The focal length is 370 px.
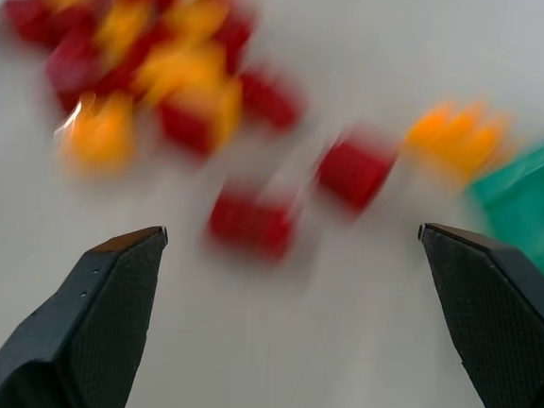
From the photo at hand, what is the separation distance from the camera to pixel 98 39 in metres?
0.224

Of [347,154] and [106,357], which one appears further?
[347,154]

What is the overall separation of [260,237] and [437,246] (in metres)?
0.085

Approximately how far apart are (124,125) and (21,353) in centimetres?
16.0

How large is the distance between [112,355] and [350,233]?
14.1 cm

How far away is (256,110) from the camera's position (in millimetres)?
217

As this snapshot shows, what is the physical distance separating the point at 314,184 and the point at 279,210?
0.124ft

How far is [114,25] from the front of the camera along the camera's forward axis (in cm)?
23.2

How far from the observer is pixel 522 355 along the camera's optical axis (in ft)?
0.203

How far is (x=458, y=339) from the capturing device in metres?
0.082

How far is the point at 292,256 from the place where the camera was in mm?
183

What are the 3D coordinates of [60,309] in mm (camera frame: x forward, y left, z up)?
(62, 35, -18)

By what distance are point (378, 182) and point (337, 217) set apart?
0.028 metres

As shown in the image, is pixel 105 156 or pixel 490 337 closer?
pixel 490 337

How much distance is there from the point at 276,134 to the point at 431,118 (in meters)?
0.088

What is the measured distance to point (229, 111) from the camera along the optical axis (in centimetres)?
20.1

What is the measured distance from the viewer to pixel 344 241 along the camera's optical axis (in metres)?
0.188

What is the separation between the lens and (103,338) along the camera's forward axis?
0.215 feet

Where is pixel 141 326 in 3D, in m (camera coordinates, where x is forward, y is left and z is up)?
(0.083, 0.029, -0.027)

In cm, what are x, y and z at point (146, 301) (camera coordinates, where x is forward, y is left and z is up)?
(8.8, 2.9, -2.3)

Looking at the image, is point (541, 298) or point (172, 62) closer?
point (541, 298)
